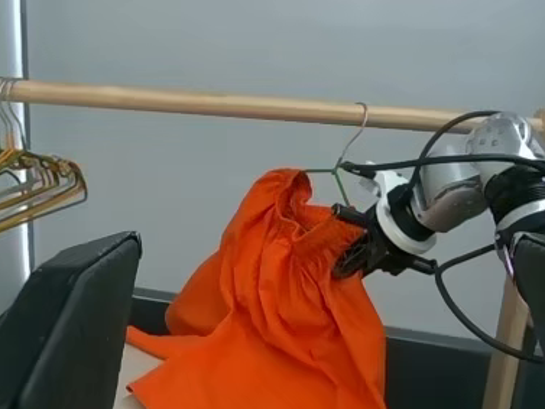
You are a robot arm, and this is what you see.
shorts pixel: [288, 350]
camera-to-pixel [314, 405] distance: 23.1 in
